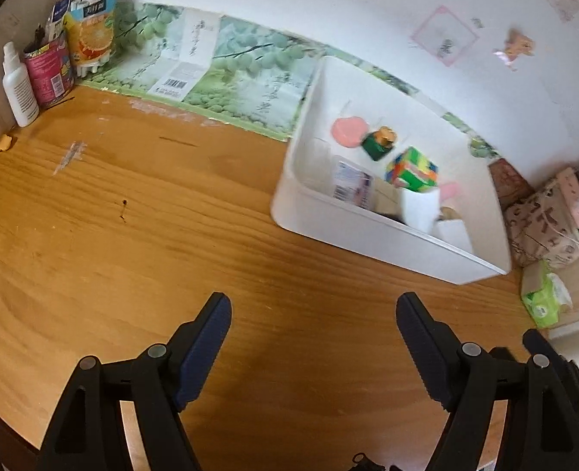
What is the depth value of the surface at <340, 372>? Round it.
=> about 9 in
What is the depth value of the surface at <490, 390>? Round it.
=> about 2 in
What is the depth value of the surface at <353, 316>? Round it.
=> about 10 in
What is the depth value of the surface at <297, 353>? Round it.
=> about 9 in
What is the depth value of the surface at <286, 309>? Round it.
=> about 10 in
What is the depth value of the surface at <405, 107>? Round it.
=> about 14 in
